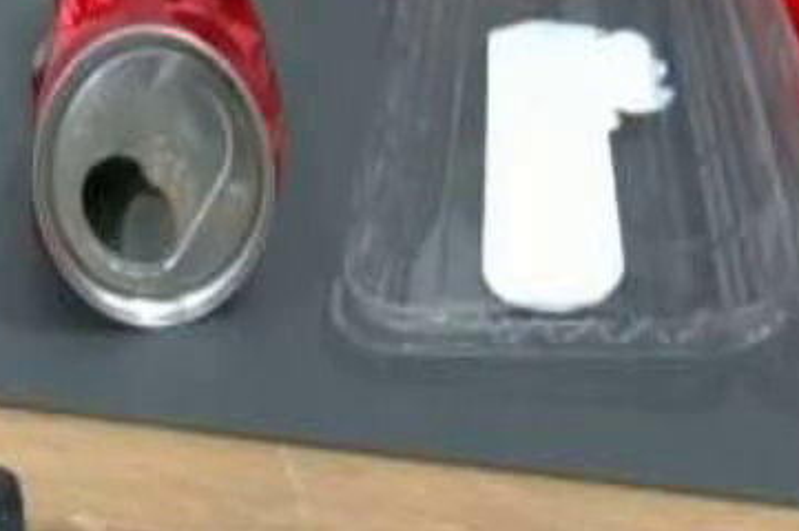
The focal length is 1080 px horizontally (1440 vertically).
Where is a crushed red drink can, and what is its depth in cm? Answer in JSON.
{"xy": [153, 80], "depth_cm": 23.3}
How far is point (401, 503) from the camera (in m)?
0.218
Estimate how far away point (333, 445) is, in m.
0.228
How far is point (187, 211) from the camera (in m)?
0.245
